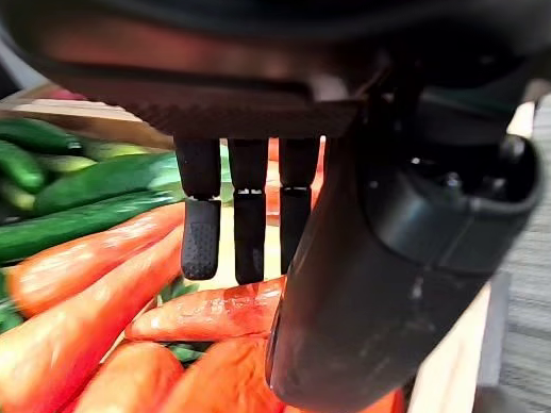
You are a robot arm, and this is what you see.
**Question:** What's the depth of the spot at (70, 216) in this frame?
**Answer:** I'd say 10.1 inches.

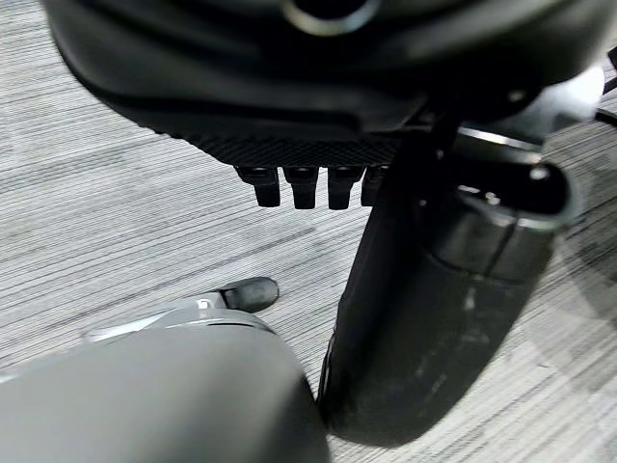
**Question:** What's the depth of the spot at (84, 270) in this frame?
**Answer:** I'd say 20.6 inches.

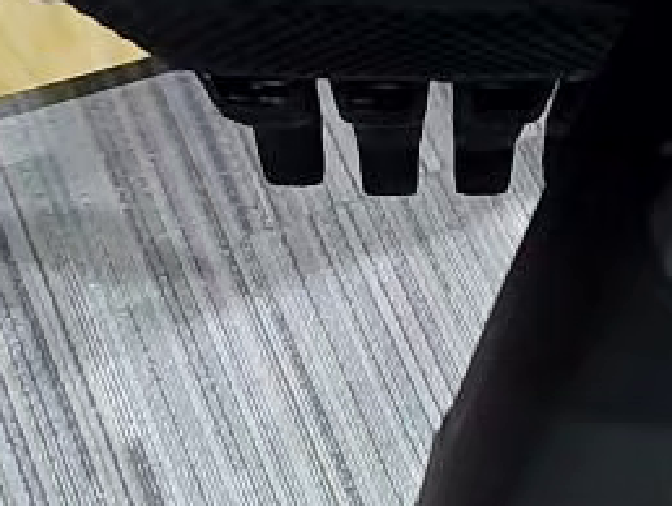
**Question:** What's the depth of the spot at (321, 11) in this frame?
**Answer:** I'd say 2.8 inches.

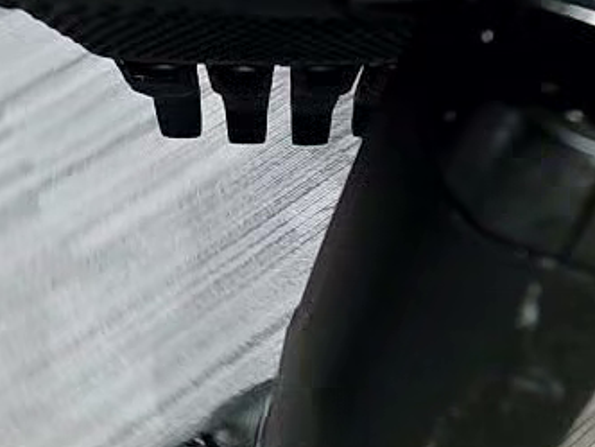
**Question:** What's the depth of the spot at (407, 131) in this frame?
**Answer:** I'd say 1.9 inches.

